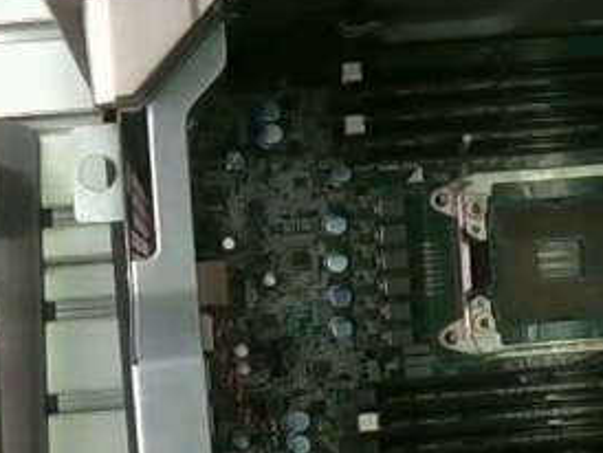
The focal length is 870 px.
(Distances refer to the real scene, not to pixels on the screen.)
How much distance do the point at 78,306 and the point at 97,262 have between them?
21mm

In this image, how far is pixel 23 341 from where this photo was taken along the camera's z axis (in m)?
0.35

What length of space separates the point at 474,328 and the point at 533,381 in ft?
0.11

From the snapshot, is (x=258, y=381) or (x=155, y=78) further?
(x=258, y=381)

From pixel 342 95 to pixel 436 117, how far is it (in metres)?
0.04

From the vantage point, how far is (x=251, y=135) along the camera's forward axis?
354mm

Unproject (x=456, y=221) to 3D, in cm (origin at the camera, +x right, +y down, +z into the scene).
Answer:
(6.2, -0.1, 36.0)

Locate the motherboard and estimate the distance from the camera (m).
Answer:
(546,436), 0.357 m

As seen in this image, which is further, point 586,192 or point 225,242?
point 586,192

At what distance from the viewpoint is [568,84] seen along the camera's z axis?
369 millimetres

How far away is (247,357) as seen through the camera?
13.35 inches

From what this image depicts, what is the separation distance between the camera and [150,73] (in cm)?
20.6

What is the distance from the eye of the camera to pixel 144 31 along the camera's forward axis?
0.21 meters

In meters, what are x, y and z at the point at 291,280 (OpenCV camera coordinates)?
(-0.005, 0.022, 0.352)

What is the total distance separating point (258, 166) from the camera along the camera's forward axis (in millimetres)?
354

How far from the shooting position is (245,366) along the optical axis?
1.103ft

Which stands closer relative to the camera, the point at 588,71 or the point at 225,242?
the point at 225,242

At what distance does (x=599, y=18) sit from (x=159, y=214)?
219 millimetres
